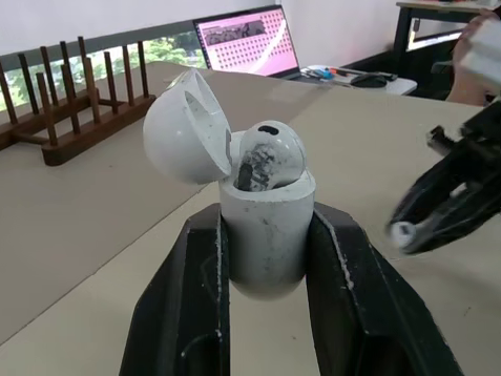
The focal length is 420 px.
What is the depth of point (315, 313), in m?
0.082
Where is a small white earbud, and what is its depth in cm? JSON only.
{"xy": [271, 148], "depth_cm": 8.4}
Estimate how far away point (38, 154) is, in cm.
45.0
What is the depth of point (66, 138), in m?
0.445
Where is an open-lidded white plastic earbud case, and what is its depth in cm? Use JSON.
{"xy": [192, 146], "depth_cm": 7.8}
